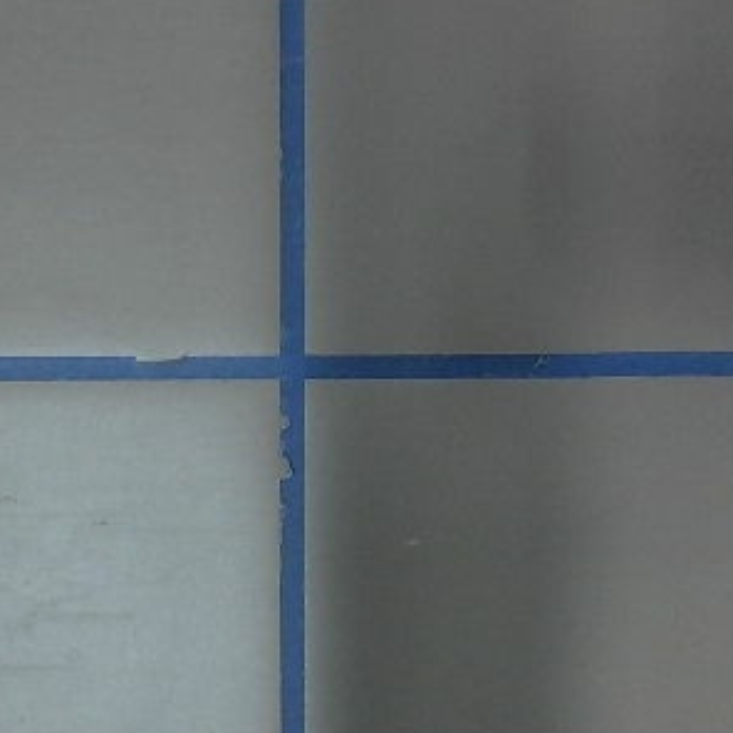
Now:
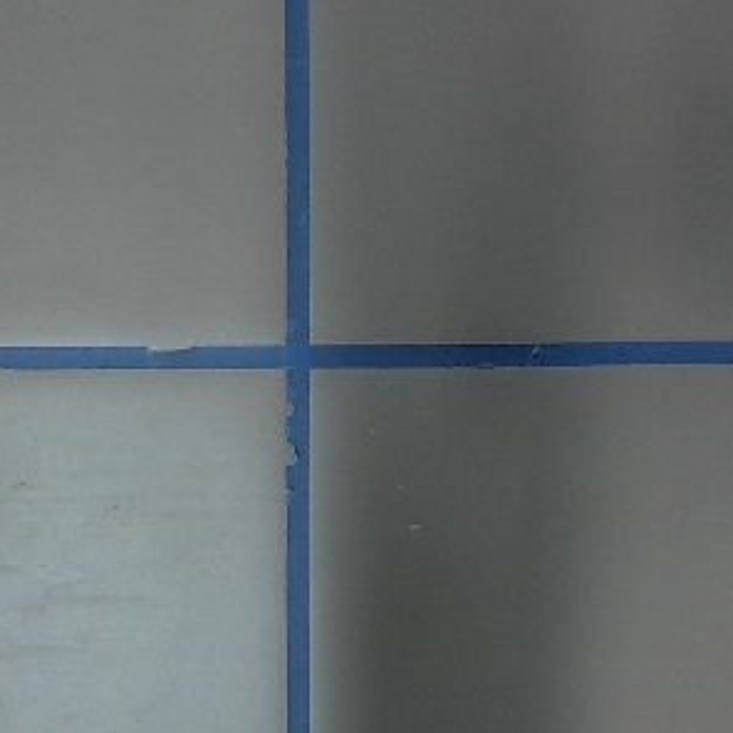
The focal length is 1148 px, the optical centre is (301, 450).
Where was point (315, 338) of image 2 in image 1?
[311, 348]
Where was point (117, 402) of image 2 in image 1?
[104, 414]
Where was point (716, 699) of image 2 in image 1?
[722, 718]
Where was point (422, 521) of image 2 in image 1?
[420, 537]
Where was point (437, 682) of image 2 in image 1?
[435, 701]
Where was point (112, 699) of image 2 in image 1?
[101, 718]
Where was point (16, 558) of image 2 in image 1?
[0, 574]
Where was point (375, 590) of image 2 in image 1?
[371, 607]
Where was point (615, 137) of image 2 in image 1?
[624, 138]
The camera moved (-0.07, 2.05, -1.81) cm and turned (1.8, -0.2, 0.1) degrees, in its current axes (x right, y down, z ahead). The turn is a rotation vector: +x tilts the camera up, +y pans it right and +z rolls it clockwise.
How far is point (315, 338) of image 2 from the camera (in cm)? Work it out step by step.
In image 1: (311, 348)
Lens distortion: small
Without the rotation = (311, 348) rotated by (-1.8, 0.2, -0.1) degrees = (315, 384)
Disparity in y = 384 - 338 = 46 px
Pixels from centre = 384 - 450 = -66 px
Depth = (focal length * move down - pixels from centre * move ahead) / disparity = (1148 * 2.05 - (-66) * (-1.81)) / 46 = (2353.4 - 119.46) / 46 = 2233.94 / 46 = 48.6 cm
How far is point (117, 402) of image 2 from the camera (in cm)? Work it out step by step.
In image 1: (104, 414)
Lens distortion: small
Without the rotation = (104, 414) rotated by (-1.8, 0.2, -0.1) degrees = (108, 450)
Disparity in y = 450 - 402 = 48 px
Pixels from centre = 450 - 450 = 0 px
Depth = (focal length * move down - pixels from centre * move ahead) / disparity = (1148 * 2.05 - 0 * (-1.81)) / 48 = (2353.4 - 0) / 48 = 2353.4 / 48 = 49.0 cm
